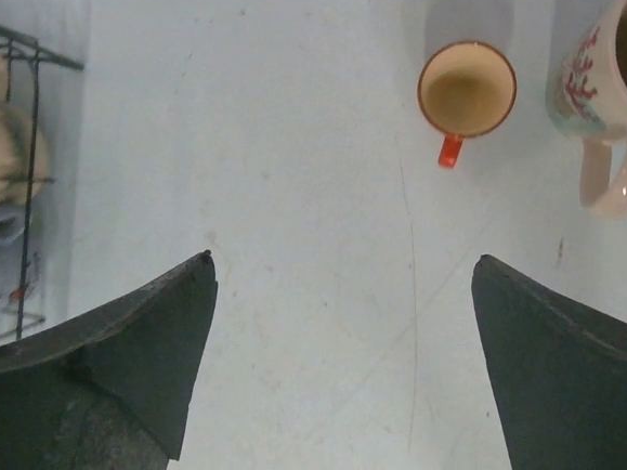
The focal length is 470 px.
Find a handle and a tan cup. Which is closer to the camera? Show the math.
Handle: pixel (610, 199), depth ≈ 24.6 cm
Tan cup: pixel (467, 82), depth ≈ 32.7 cm
Depths: 24.6 < 32.7
Answer: handle
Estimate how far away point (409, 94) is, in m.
0.369
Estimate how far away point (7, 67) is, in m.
0.383
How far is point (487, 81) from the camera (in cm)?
31.9
